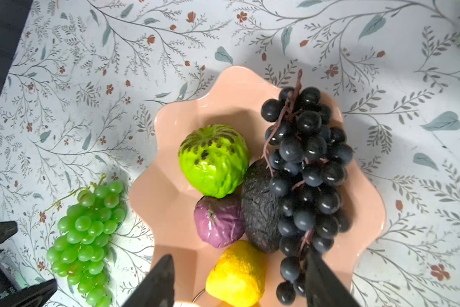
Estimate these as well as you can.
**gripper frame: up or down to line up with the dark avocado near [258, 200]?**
Down.

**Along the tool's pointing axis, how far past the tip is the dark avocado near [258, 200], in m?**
0.111 m.

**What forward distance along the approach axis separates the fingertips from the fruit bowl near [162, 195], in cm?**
15.3 cm.

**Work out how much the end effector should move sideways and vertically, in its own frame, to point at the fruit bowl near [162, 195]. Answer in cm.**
Left by 9.6 cm, down by 9.1 cm.

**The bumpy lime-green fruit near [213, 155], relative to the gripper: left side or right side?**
Left.

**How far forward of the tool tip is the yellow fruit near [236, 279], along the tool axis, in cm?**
7.3 cm.

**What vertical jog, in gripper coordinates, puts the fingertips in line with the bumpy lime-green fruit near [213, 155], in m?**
Down by 0.024 m.

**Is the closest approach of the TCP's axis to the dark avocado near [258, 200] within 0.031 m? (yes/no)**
No.

